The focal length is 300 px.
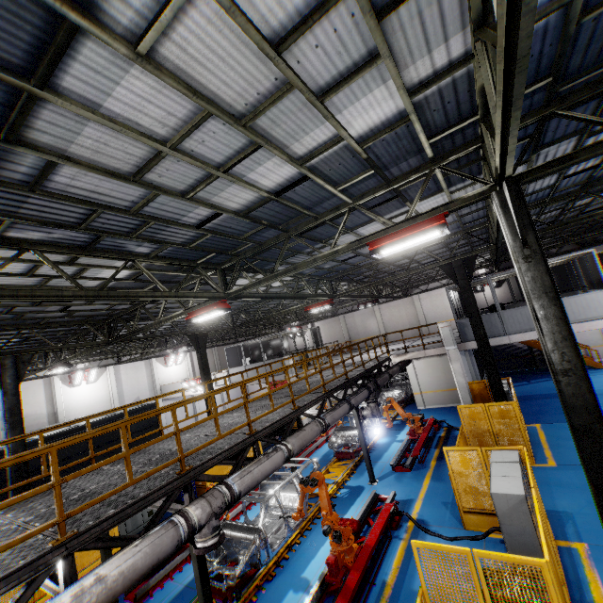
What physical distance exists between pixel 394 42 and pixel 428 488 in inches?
502

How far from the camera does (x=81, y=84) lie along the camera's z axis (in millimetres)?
3066

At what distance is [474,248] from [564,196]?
274 inches

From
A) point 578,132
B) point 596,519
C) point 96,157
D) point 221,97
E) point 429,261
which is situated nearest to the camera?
point 221,97

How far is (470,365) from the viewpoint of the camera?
1873cm

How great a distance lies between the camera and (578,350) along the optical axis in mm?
4957

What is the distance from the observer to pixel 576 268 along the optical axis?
72.9 ft

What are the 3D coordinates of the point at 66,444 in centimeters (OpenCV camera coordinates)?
(-360, 218, 461)

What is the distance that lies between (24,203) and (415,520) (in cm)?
1178

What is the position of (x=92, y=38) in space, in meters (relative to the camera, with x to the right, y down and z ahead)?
(-1.86, -2.35, 2.69)

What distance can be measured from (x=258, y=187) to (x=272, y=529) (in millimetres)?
10450

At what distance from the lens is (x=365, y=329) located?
31000 millimetres

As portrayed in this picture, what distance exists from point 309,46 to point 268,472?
7.75 metres

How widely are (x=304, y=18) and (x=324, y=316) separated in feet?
92.2

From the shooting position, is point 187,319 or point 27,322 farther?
point 27,322

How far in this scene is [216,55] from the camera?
3092 mm

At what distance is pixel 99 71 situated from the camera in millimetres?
2980

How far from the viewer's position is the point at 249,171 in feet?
17.1

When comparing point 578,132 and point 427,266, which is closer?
point 578,132

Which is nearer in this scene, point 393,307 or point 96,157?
point 96,157

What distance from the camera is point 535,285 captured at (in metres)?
5.23

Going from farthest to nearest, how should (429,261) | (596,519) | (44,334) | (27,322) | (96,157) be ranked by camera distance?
(429,261), (44,334), (27,322), (596,519), (96,157)

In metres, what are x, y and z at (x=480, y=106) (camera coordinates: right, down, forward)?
(2.75, -2.99, 4.64)
